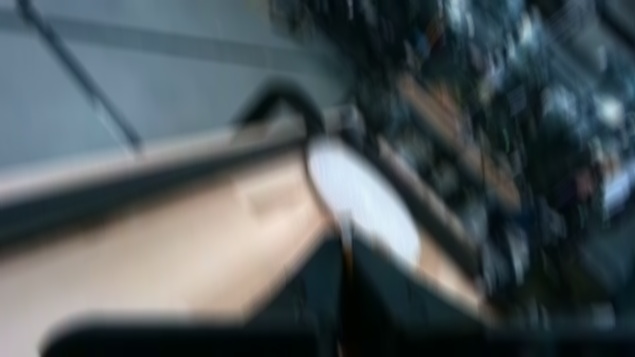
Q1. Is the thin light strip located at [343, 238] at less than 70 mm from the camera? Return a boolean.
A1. False

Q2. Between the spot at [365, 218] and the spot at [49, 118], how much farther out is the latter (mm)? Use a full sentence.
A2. The depth offset of the spot at [49, 118] relative to the spot at [365, 218] is 875 mm.

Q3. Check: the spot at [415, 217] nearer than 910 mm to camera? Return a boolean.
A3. True

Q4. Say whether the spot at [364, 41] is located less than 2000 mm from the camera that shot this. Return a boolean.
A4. False

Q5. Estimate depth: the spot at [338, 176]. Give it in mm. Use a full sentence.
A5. The spot at [338, 176] has a depth from the camera of 486 mm.

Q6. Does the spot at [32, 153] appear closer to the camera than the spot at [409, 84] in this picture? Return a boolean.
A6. True

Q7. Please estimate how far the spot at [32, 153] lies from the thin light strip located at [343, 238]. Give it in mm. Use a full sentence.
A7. The vector from the spot at [32, 153] to the thin light strip located at [343, 238] has a length of 1440 mm.

